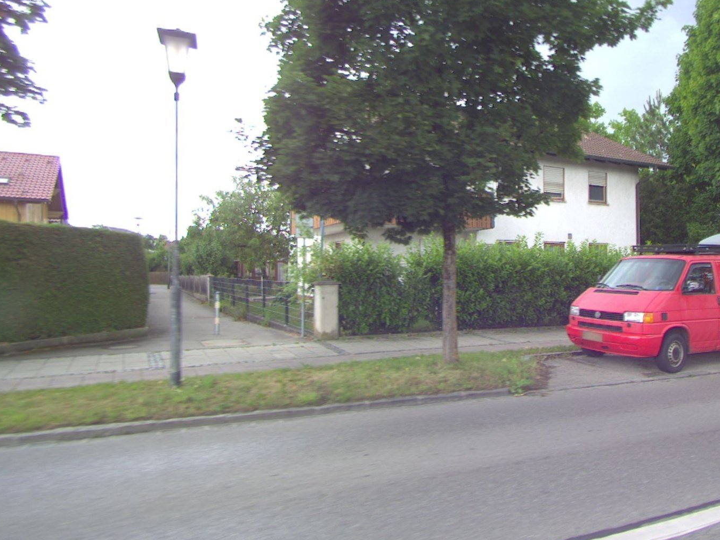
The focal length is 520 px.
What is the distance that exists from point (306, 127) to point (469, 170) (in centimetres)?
215

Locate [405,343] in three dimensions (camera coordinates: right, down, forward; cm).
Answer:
(88, 134, 1000)

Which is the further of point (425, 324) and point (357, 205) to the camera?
point (425, 324)

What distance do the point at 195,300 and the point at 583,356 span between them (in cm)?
2115

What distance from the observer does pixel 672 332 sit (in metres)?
8.15

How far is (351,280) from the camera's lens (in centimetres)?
1123

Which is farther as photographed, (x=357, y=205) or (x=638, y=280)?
(x=638, y=280)

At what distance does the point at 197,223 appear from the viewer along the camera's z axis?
30177 mm

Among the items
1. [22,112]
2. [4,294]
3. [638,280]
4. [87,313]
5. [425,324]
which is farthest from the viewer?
[425,324]

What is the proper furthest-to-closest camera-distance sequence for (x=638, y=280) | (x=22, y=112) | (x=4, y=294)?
(x=4, y=294)
(x=638, y=280)
(x=22, y=112)

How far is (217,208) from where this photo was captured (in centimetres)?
3277

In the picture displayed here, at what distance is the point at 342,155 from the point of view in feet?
19.7

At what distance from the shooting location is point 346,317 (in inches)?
446

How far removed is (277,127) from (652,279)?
746 centimetres

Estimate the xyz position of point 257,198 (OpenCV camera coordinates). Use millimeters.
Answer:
(-6378, -4309, 33636)

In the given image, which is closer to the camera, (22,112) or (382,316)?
(22,112)

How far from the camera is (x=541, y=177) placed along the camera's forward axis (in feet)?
63.2

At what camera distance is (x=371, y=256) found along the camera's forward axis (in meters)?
11.7

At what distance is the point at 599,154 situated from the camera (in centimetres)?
1892

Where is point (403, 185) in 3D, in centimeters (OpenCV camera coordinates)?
(57, -106, 681)

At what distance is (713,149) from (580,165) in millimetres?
5127

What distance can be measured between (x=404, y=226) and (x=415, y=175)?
1001 mm

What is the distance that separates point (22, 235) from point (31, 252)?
0.32 m
